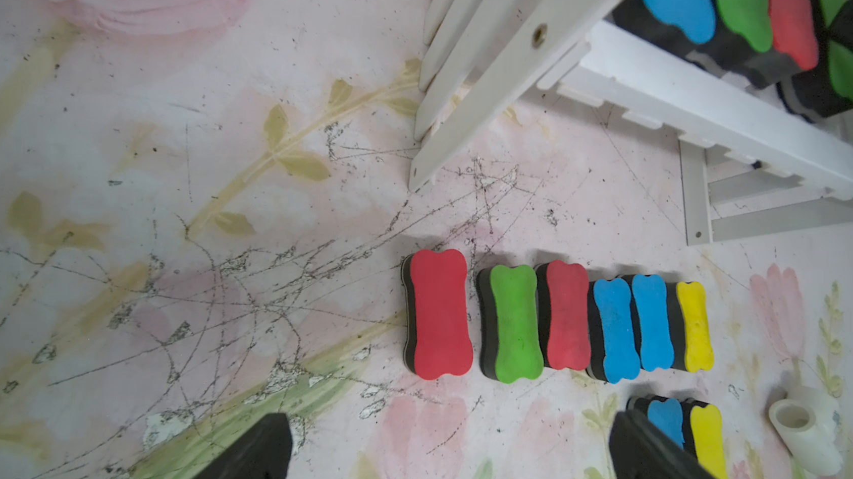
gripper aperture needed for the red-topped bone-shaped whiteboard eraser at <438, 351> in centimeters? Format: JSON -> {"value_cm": 3.6}
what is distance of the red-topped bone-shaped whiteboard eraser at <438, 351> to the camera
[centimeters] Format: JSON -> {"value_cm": 20.1}
